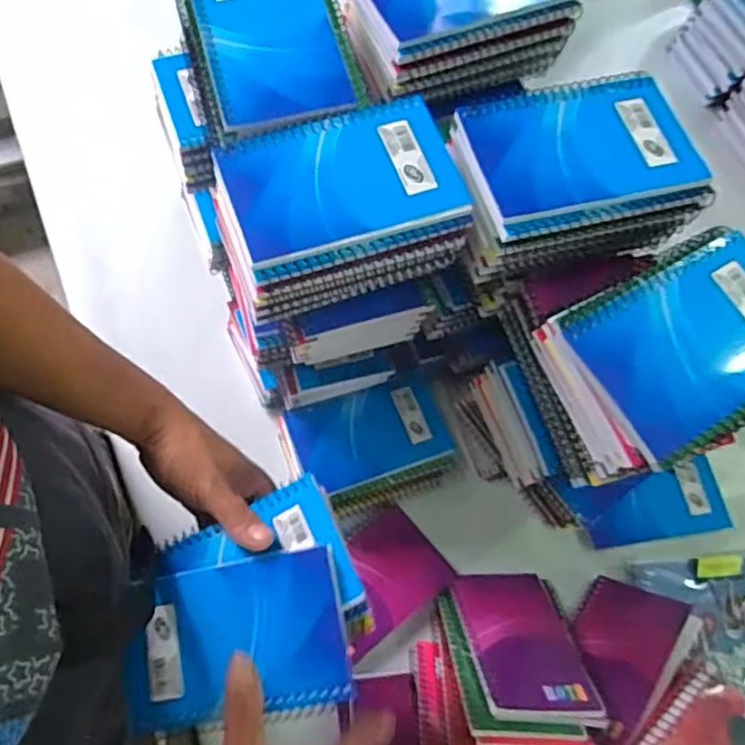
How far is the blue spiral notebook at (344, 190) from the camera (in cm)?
37.2
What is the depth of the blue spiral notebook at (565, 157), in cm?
38.3
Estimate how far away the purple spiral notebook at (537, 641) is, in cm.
51.0
